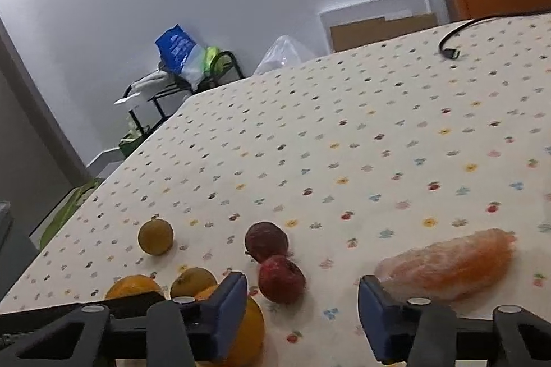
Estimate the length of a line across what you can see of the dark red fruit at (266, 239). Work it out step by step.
Real size: about 2.5 cm
Edge pixels: (245, 247), (285, 234)
Size in pixels = sqrt((285 - 245)^2 + (247 - 234)^2) = 42 px
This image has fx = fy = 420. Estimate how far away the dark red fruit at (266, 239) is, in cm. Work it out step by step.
Depth = focal length * real size / size in pixels = 420 * 2.5 / 42 = 25.0 cm
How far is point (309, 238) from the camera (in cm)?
25.3
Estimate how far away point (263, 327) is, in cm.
19.3
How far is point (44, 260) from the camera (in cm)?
36.3
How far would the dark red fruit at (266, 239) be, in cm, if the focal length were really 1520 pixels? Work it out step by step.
Depth = focal length * real size / size in pixels = 1520 * 2.5 / 42 = 90.5 cm
